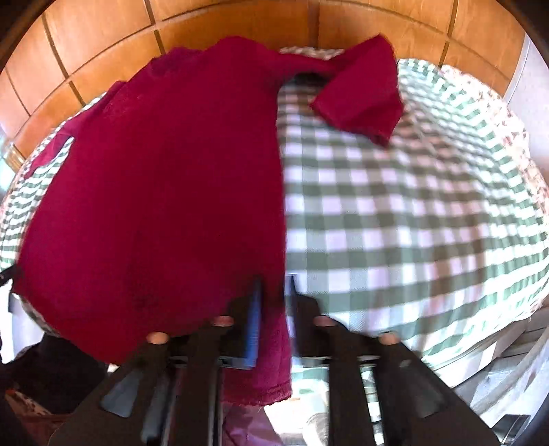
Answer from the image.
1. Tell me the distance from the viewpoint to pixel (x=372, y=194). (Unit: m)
Estimated at 0.174 m.
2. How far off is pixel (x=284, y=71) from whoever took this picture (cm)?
Around 22.7 cm.
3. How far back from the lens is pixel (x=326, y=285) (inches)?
Its depth is about 5.6 in.
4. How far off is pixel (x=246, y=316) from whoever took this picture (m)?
About 0.084 m from the camera.
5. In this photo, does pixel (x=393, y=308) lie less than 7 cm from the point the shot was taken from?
No.
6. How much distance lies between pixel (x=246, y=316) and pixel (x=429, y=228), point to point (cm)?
Estimated: 17.7 cm.
